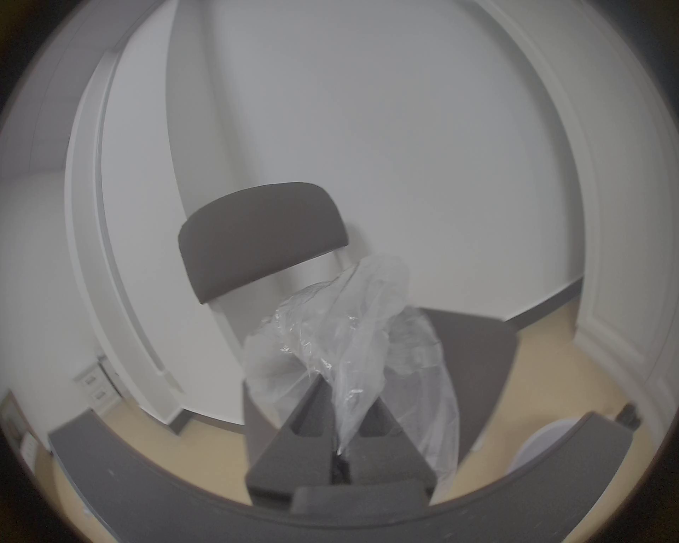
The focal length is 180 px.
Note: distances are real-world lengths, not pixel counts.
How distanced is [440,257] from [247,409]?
0.643m

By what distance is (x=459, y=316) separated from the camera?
27.7 centimetres

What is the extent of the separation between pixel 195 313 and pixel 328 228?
0.434 metres

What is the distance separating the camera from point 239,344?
1.166 ft

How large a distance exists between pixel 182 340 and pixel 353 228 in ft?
2.197

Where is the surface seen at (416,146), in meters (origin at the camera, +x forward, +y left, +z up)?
(0.477, -0.243, 0.395)

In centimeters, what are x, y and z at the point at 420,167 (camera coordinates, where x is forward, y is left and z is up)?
(49.5, -25.3, 32.8)

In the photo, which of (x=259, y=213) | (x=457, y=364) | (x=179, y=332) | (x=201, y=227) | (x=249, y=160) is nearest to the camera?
(x=457, y=364)

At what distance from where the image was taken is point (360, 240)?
0.583 meters

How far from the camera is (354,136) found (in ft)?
1.615

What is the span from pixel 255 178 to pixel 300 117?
26.2cm

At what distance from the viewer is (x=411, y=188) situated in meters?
0.518

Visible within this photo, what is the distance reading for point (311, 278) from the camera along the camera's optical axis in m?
0.636

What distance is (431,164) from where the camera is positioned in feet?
1.597

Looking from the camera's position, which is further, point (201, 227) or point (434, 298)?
point (434, 298)

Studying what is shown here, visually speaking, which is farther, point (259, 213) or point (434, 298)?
point (434, 298)

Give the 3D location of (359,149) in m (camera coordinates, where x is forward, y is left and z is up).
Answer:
(0.502, -0.064, 0.386)

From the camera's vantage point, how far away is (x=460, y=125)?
16.89 inches

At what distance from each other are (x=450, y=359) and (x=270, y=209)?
43.1 centimetres

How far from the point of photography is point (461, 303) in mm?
592

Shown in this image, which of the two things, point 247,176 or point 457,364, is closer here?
point 457,364

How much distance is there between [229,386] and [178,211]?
53.7 cm

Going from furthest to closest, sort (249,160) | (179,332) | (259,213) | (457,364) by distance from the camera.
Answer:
(249,160) → (179,332) → (259,213) → (457,364)
